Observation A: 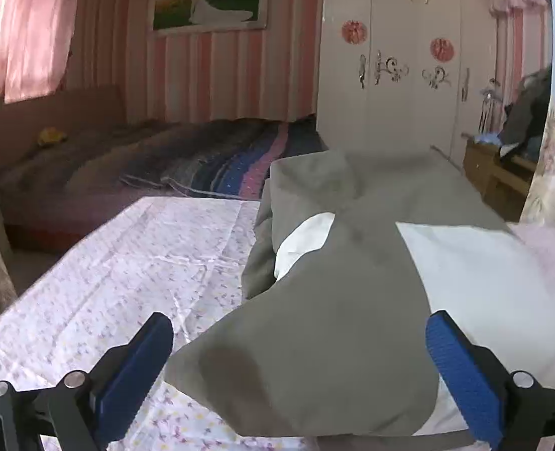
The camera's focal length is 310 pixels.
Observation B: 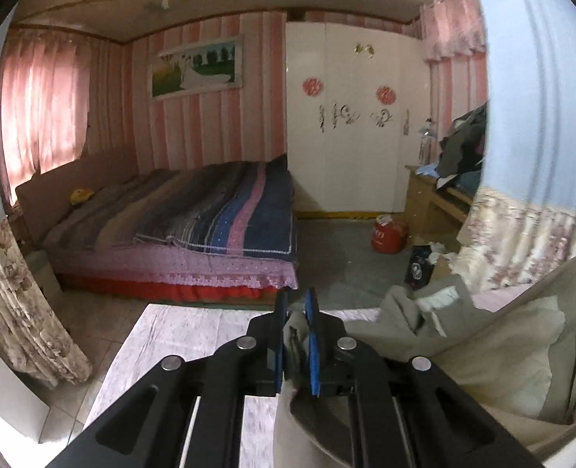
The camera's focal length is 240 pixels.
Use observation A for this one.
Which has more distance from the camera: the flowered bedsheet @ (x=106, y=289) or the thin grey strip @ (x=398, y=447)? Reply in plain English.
Ranking the thin grey strip @ (x=398, y=447) and the flowered bedsheet @ (x=106, y=289) by depth, the farther comes out as the flowered bedsheet.
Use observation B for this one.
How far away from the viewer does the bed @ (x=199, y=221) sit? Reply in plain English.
Relative to the camera, the bed @ (x=199, y=221) sits at a depth of 1.32 meters.
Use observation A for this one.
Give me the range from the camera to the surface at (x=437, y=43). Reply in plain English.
The surface at (x=437, y=43) lies at roughly 2.01 meters from the camera.
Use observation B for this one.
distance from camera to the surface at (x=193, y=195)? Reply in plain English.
The depth of the surface at (x=193, y=195) is 1.77 meters.
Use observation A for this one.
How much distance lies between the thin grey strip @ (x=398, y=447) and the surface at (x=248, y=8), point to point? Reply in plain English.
The thin grey strip @ (x=398, y=447) and the surface at (x=248, y=8) are 3.37 meters apart.
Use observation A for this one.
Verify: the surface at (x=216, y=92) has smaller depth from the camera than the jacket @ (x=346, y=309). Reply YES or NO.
NO
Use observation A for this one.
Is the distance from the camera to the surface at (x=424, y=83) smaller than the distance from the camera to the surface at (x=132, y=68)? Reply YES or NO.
YES
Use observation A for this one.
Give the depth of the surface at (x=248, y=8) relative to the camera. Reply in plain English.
Looking through the camera, the surface at (x=248, y=8) is about 2.56 meters away.
